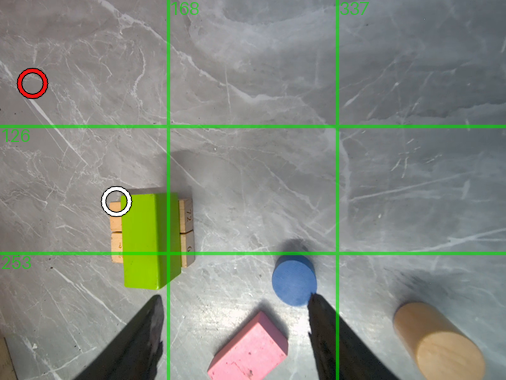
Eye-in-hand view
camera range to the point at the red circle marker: 0.22 metres
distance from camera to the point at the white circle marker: 0.20 metres
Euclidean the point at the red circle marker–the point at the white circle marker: 0.17 metres
